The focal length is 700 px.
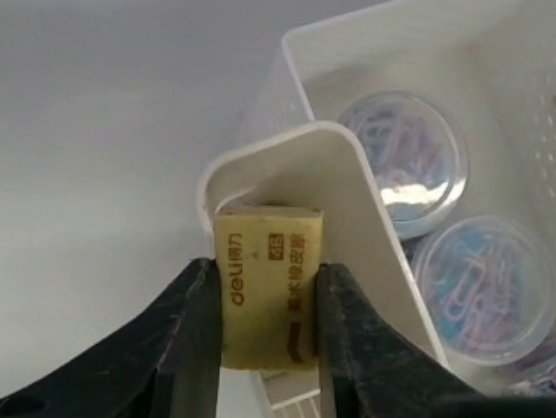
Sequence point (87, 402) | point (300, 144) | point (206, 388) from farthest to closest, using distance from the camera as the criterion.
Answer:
point (300, 144)
point (206, 388)
point (87, 402)

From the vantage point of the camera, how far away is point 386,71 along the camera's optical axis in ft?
1.003

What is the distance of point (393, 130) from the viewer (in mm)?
273

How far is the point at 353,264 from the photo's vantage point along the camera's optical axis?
186mm

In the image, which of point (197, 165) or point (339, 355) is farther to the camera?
point (197, 165)

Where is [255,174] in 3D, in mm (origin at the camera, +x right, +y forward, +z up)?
(-6, 178, 9)

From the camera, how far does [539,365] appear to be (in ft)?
0.916

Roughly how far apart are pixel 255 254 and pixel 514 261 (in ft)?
0.567

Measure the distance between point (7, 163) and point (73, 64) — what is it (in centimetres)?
5.1

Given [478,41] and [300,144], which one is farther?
[478,41]

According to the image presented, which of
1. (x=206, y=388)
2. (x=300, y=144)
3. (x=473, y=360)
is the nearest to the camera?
(x=206, y=388)

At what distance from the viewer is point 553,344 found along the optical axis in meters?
0.287

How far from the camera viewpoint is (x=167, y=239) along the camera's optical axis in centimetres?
29.9

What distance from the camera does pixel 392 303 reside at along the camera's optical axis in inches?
7.02

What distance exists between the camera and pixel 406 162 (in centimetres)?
27.2

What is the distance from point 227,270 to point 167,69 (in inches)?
7.38

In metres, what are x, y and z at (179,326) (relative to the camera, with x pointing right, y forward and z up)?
(-0.015, 0.104, -0.018)

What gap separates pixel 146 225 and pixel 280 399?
0.479ft

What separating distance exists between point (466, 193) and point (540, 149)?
0.036m

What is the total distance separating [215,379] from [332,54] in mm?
150

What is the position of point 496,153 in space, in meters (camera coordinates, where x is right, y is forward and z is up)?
(0.099, 0.309, 0.025)

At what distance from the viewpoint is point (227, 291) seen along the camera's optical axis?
0.457 feet

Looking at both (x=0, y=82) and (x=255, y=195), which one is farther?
(x=0, y=82)
